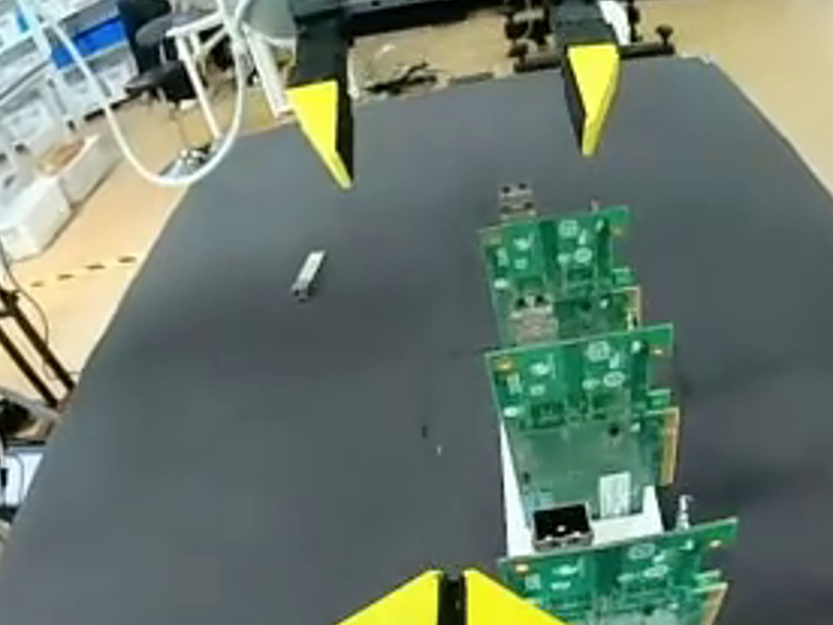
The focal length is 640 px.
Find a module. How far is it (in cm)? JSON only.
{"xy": [559, 285], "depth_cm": 28.5}
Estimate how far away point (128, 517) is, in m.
0.379
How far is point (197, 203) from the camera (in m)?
0.694
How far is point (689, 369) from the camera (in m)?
0.378
